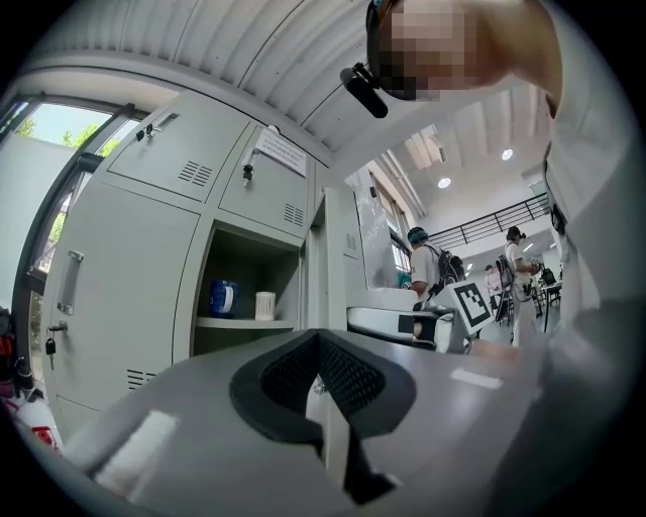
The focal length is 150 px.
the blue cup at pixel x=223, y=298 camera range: 0.312 m
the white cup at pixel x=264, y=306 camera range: 0.385 m
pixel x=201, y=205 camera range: 0.271 m
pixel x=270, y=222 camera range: 0.386 m
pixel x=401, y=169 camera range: 4.127 m
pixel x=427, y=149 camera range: 3.616 m
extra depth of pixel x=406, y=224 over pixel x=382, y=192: 1.004 m
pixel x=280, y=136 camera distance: 0.516 m
